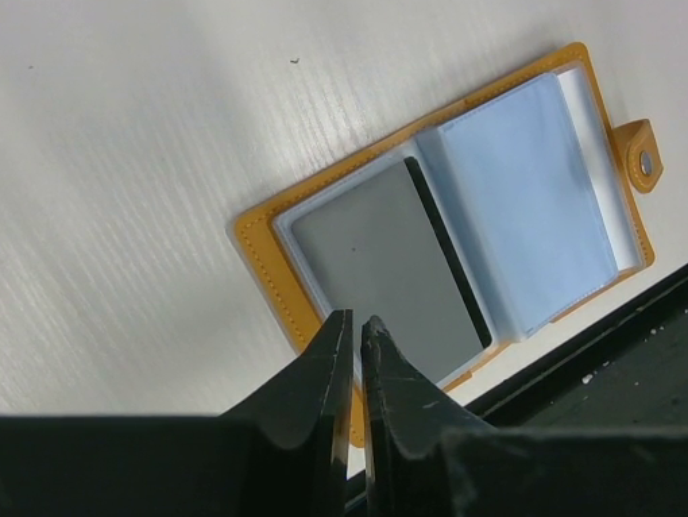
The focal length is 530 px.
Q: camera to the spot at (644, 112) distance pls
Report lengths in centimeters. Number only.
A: 23.9
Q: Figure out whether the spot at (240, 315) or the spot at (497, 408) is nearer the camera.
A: spot at (240, 315)
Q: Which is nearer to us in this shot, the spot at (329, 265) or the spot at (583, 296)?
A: spot at (329, 265)
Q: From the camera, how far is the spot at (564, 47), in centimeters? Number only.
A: 21.6
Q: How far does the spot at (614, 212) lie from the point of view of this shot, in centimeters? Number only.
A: 22.1
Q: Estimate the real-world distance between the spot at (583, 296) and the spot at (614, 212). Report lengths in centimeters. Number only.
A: 3.8
